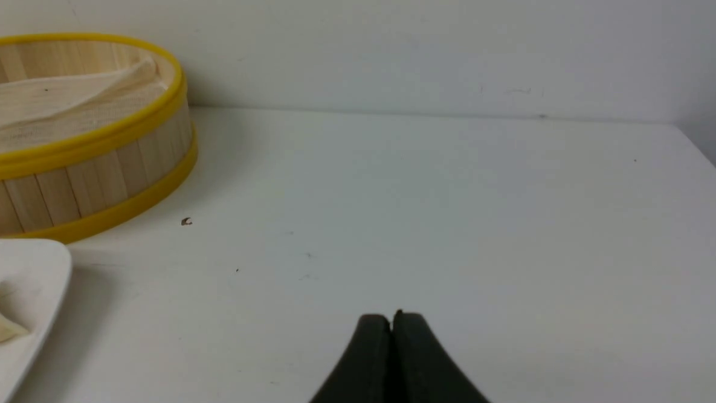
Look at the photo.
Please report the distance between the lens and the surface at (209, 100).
57.1 centimetres

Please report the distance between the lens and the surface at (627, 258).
36.3 centimetres

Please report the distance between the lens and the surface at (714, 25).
47.7 centimetres

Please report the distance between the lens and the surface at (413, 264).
36.2 centimetres

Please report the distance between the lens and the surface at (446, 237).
38.5 centimetres

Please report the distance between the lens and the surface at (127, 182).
39.4 centimetres

